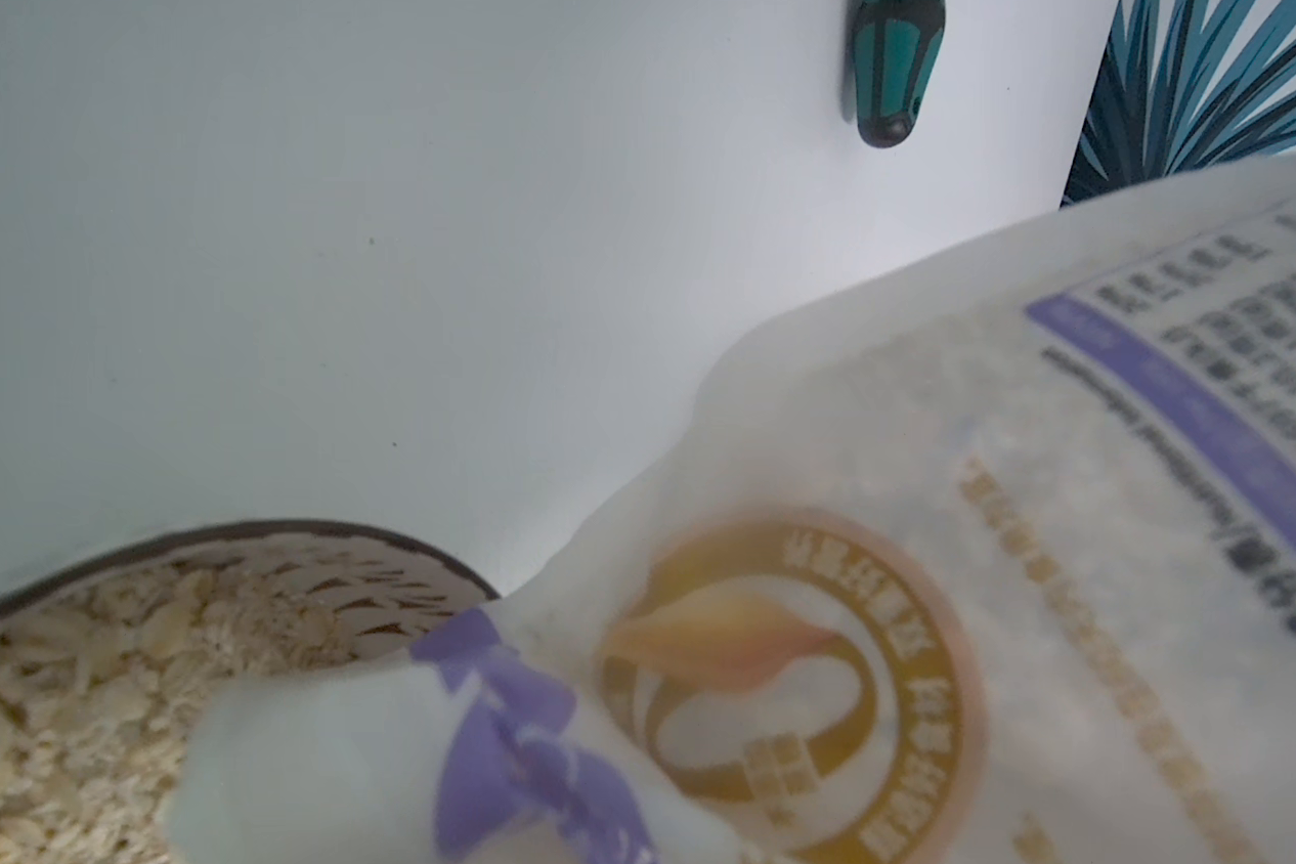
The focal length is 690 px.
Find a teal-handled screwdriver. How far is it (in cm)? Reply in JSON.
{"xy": [903, 10], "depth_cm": 23.4}
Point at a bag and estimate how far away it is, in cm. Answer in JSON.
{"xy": [1149, 587], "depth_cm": 6.5}
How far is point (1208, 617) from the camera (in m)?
0.062
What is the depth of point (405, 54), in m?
0.137
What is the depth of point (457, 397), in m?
0.167
